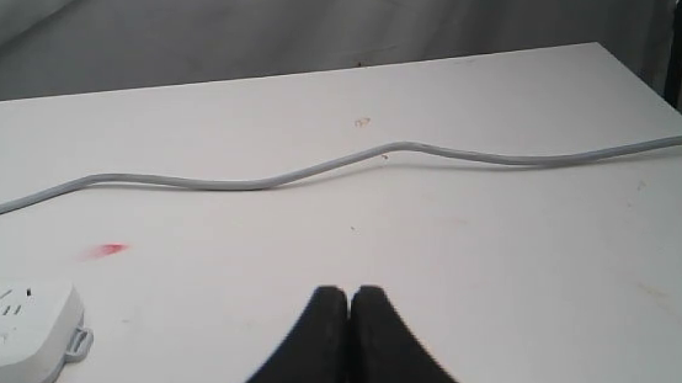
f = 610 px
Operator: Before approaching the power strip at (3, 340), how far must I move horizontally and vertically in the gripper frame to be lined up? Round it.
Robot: Left: 18 cm, then down: 12 cm.
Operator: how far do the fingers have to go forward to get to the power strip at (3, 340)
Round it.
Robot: 18 cm.
